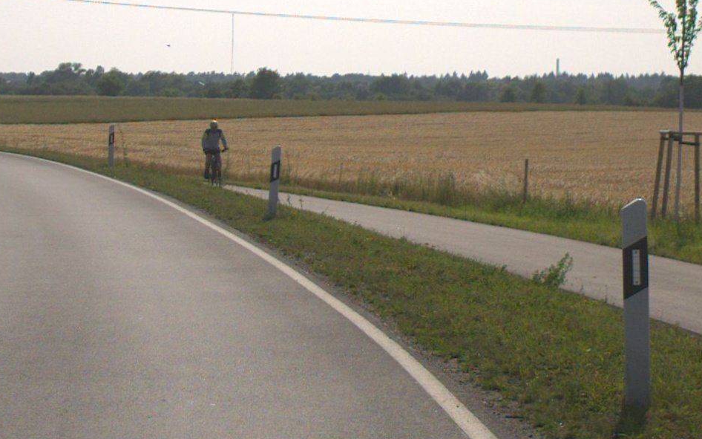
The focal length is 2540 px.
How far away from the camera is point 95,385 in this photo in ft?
44.7

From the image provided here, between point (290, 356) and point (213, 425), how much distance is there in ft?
10.8

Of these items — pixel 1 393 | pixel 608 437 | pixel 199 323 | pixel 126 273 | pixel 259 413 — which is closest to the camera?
pixel 608 437

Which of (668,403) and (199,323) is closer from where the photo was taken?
(668,403)

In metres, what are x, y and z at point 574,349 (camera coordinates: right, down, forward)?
(1.35, 0.78, 15.57)

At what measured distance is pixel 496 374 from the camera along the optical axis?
14.3 metres

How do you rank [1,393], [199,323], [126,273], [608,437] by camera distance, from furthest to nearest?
1. [126,273]
2. [199,323]
3. [1,393]
4. [608,437]

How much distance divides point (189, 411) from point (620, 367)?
115 inches

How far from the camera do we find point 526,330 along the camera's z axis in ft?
54.9

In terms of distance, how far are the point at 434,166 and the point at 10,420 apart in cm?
4933

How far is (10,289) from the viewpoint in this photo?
795 inches

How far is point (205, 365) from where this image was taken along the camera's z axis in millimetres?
14729

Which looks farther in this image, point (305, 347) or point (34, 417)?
point (305, 347)

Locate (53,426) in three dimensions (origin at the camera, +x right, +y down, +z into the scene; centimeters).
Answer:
(-138, 96, 1182)

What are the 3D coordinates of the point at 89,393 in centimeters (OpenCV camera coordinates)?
(-137, 90, 1329)

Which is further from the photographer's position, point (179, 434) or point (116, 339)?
point (116, 339)

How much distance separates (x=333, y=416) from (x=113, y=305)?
6650 mm

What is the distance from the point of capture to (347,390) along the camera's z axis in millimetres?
13536

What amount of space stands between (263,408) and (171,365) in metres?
2.00

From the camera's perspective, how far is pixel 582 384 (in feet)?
44.0

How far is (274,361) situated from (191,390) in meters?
1.81

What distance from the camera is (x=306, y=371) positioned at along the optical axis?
14585 millimetres

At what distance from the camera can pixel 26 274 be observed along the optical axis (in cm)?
2230
